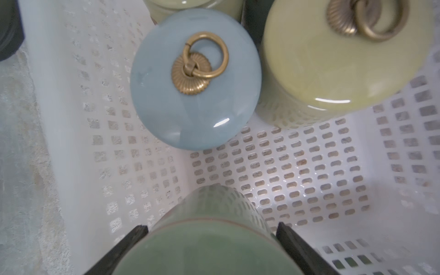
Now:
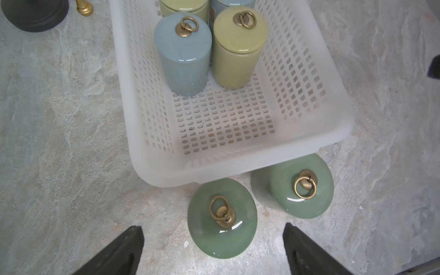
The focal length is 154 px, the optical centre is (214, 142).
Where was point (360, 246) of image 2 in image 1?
out of view
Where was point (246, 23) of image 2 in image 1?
[371, 24]
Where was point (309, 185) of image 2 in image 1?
out of view
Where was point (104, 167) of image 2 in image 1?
hidden
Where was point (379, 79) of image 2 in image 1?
out of view
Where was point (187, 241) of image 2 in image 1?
out of view
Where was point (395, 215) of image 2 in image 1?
out of view
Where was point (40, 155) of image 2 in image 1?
[40, 238]
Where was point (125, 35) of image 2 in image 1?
[65, 114]
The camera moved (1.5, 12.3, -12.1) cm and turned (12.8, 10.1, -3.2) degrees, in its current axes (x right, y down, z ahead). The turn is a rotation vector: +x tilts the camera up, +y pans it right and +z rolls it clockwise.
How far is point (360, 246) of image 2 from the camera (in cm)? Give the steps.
Match in image 1: out of view, so can't triangulate
Depth ≈ 25.0 cm
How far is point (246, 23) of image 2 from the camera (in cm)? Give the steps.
Match in image 1: (371, 24)
Lens distortion: small, but non-square pixels can throw off triangulation
Depth ≈ 21.0 cm
